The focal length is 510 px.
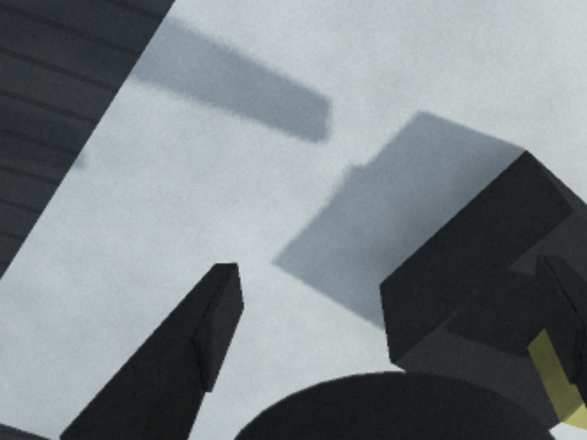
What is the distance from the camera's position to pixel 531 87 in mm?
159

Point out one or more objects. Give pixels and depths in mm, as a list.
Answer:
- box (488, 285): 157 mm

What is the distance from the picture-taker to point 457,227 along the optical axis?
185 mm

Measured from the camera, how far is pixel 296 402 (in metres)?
0.077

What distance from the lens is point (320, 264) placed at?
206 mm

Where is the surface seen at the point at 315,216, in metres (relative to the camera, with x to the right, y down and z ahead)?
(0.010, -0.002, 0.194)

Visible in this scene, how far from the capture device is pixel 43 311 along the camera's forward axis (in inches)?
8.84

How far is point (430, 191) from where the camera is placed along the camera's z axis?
185 millimetres

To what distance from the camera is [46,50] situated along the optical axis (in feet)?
0.538

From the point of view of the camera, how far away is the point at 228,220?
19.6 centimetres

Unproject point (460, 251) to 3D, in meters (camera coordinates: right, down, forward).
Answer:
(0.059, 0.011, 0.176)
